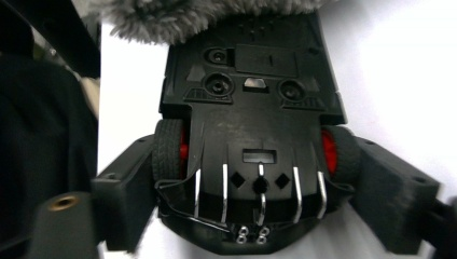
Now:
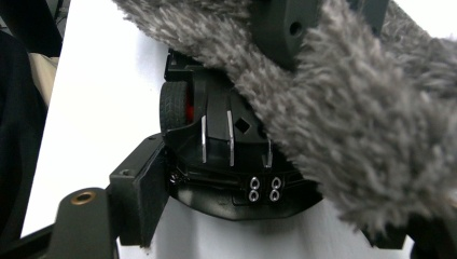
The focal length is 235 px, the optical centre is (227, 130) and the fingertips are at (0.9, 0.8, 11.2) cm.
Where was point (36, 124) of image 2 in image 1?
[93, 142]
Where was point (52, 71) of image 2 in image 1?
[97, 90]
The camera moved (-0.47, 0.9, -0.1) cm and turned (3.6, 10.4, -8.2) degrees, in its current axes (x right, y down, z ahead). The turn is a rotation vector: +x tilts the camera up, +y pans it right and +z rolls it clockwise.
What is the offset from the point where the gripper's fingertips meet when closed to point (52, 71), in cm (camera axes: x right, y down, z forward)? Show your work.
In image 1: (97, 90)
Lens distortion: small
Without the rotation = (97, 90) rotated by (-3.6, -10.4, 8.2) degrees = (44, 78)
Parallax in x = 44 - 52 = -8 px, too small to triangulate
Estimated depth ≈ 23.8 cm
Right of the camera ≈ -18.0 cm
Down from the camera ≈ -6.0 cm
From the fingertips = (right, down, depth) - fingertips = (-18.0, -6.0, 23.8) - (0.9, 0.8, 11.2) = (-18.9, -6.8, 12.6) cm
Is that point where the fingertips would close? no
